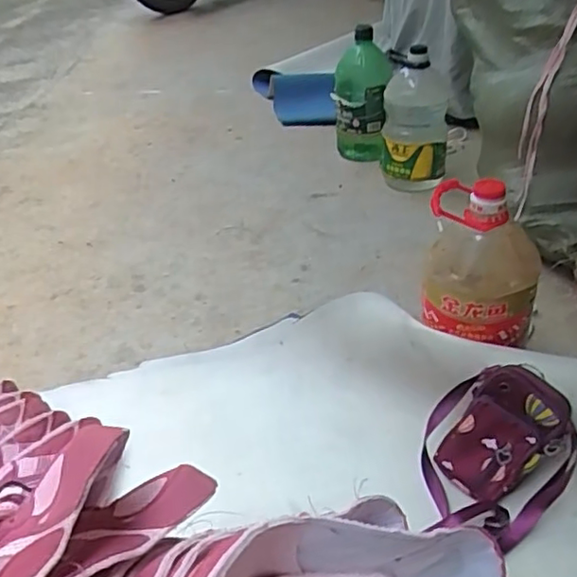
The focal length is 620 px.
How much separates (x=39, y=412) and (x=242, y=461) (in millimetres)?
313

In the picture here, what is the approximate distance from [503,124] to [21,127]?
69.40 inches

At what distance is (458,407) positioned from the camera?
870mm

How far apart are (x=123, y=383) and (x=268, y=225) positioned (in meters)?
0.55

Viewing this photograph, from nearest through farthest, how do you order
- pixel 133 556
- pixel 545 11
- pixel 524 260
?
pixel 133 556 → pixel 524 260 → pixel 545 11

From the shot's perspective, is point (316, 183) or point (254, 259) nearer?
point (254, 259)

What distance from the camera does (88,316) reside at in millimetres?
1263

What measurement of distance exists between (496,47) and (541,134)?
0.990 ft

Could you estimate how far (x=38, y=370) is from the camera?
1.14 m

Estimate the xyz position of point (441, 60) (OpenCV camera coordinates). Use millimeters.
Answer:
(475, -710, 1917)

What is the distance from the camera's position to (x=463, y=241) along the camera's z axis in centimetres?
85.9

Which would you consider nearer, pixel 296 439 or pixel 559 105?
pixel 296 439

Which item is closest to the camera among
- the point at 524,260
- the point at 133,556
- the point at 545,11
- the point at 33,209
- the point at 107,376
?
the point at 133,556

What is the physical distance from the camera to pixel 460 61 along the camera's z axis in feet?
6.07

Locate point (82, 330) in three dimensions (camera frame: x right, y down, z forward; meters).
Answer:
(-0.400, 0.082, 1.200)

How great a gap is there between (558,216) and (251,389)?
0.69 meters

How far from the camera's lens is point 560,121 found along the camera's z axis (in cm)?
113.8

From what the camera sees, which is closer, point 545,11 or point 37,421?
point 37,421

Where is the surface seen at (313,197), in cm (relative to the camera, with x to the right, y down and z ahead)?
(6.5, -23.7, 160.0)

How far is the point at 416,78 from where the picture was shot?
151.2cm

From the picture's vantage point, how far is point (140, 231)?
1.60m

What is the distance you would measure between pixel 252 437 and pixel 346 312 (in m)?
0.26

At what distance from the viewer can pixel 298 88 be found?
220.1 cm
